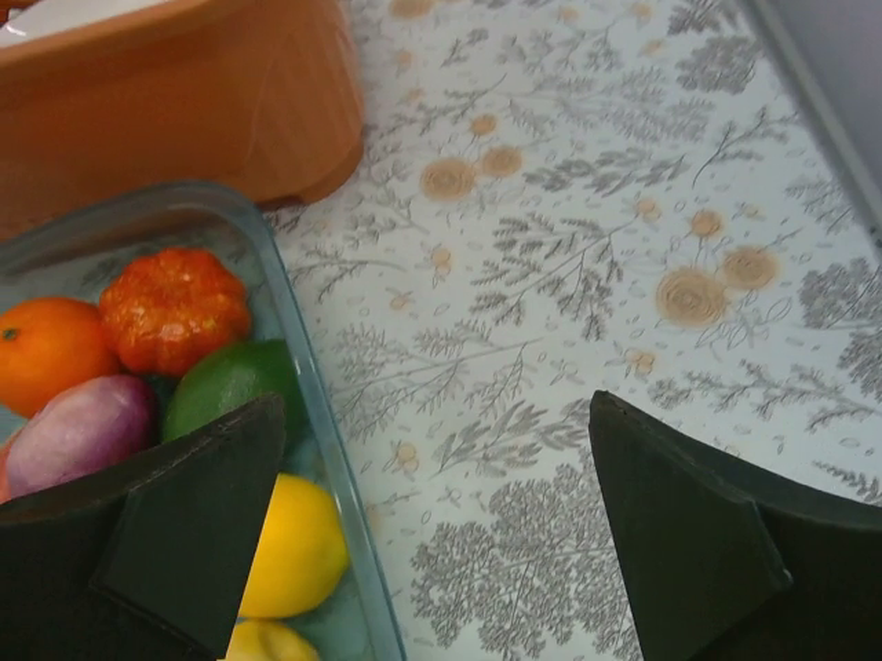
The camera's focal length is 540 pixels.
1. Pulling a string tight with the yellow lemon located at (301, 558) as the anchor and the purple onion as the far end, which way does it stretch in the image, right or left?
left
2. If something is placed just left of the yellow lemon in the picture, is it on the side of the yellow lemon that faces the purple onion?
yes
